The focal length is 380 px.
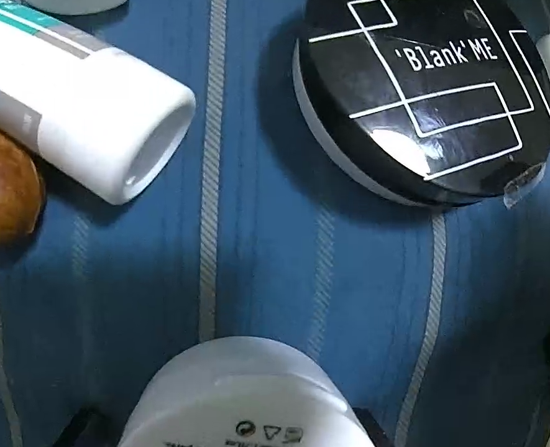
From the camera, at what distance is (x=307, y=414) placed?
0.07m

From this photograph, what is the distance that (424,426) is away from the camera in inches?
5.03

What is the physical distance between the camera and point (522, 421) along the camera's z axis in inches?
5.39

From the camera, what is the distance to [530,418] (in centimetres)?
13.8

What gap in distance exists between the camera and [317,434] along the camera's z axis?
7.1 cm

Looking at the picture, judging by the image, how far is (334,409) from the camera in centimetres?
7.4

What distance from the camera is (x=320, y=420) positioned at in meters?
0.07

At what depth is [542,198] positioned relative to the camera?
134 mm
